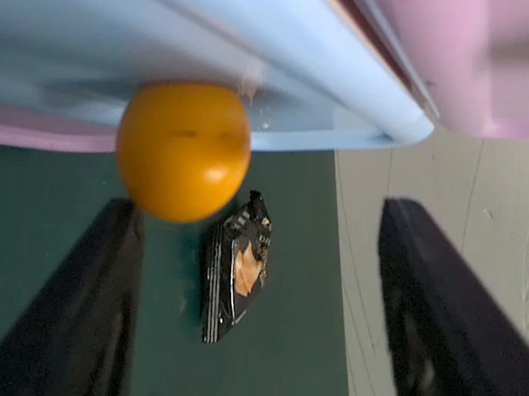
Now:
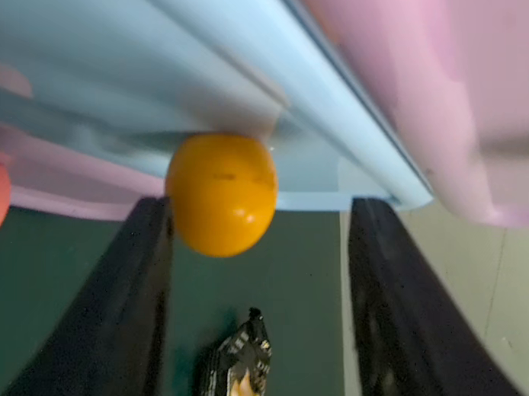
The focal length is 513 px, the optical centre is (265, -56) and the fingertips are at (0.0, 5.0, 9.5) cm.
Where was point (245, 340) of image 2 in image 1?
[246, 217]
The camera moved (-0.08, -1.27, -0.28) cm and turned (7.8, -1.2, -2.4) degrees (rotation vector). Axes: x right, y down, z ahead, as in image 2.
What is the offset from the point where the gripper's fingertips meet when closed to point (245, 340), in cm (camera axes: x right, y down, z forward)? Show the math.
Match in image 1: (246, 217)
Lens distortion: small, but non-square pixels can throw off triangulation
Depth ~ 30.2 cm
Right of the camera ~ -1.2 cm
Down from the camera ~ 21.9 cm
From the fingertips = (right, down, depth) - fingertips = (-1.2, 21.9, 30.2) - (0.0, 5.0, 9.5) = (-1.2, 16.9, 20.7) cm
If I closed now, would that point be between the fingertips? no
